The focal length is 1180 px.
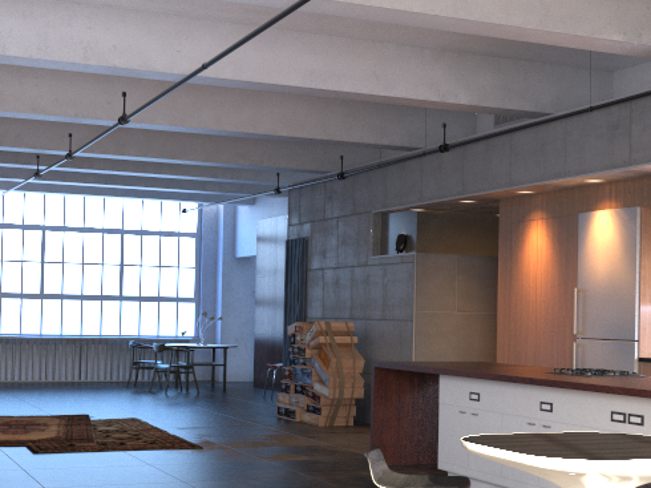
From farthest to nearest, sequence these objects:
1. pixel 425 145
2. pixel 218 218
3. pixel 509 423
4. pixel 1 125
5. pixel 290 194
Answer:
pixel 218 218 > pixel 290 194 > pixel 1 125 > pixel 425 145 > pixel 509 423

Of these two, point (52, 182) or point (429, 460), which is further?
point (52, 182)

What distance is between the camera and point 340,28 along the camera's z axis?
10.7 meters

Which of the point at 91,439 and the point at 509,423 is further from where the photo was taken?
the point at 91,439

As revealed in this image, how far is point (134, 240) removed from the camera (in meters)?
23.7

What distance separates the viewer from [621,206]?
436 inches

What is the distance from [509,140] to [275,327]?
1001cm

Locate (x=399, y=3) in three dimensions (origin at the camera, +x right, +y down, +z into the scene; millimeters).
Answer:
(503, -1635, 8071)

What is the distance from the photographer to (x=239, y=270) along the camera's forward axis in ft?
78.5

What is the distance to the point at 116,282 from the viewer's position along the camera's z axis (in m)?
23.5

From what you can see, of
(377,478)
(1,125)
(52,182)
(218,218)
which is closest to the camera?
(377,478)

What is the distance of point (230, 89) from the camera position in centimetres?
1368

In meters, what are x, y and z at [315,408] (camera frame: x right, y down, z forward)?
(-0.12, 2.07, 14.69)

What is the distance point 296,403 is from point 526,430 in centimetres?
701

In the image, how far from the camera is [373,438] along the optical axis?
10.7 m

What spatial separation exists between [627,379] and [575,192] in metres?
3.82

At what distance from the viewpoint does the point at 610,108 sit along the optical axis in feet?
34.4

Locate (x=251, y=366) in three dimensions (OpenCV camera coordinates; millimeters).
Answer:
(-1492, 2489, 23919)

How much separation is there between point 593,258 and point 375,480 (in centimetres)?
724

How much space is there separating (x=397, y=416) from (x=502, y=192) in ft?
9.60

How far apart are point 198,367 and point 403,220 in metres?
10.4

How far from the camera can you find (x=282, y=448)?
12.0m
